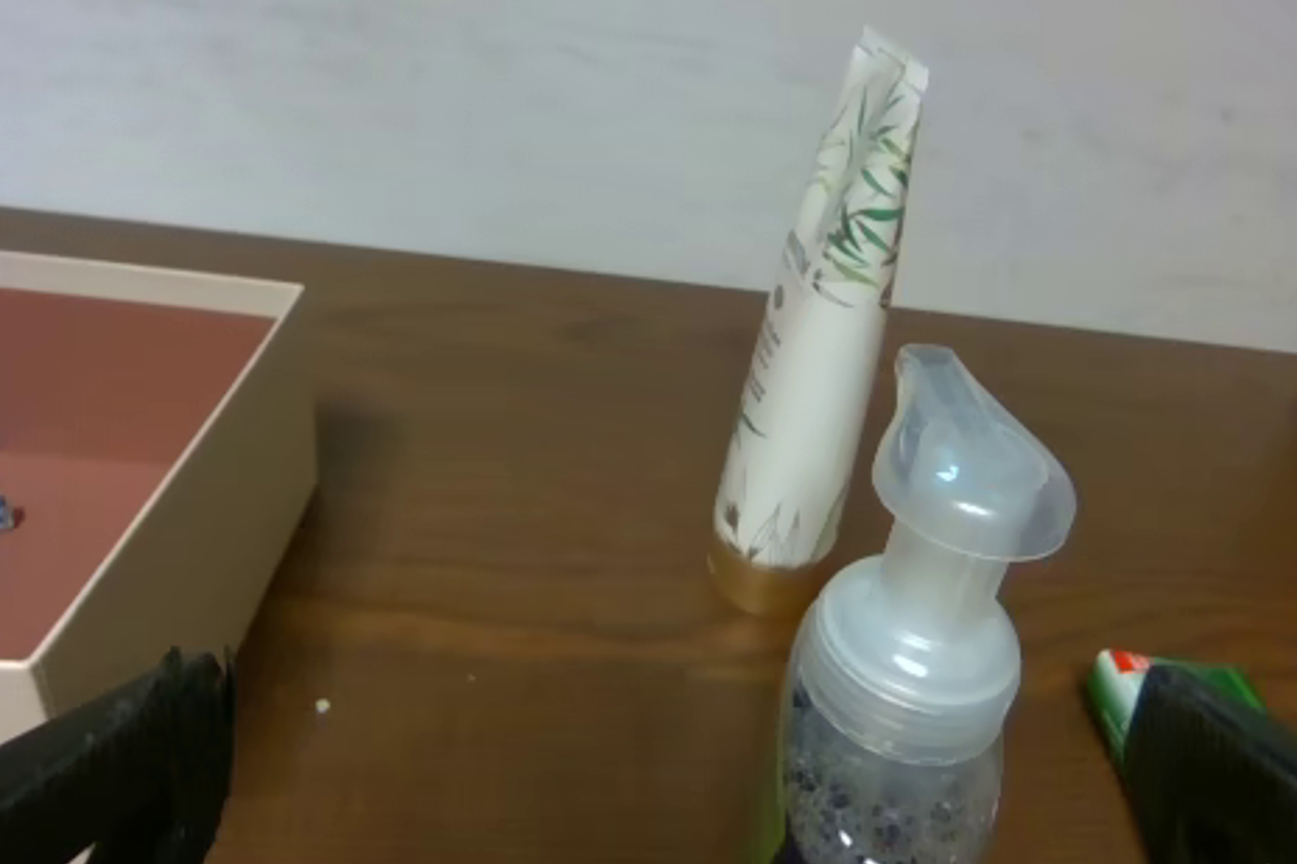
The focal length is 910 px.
At what distance from the camera does the bottle at x=881, y=795 appear (m)?

0.167

At what distance from the camera does the tube at x=786, y=473 appear (m)?

0.321

To grasp the tube at x=786, y=473, what opening width is needed (m)?

0.040

how far away is the tube at x=786, y=473 from the bottle at x=881, y=795
(Unit: m)

0.161

how big is the tube at x=786, y=473 lengthwise
(Unit: m)

0.208

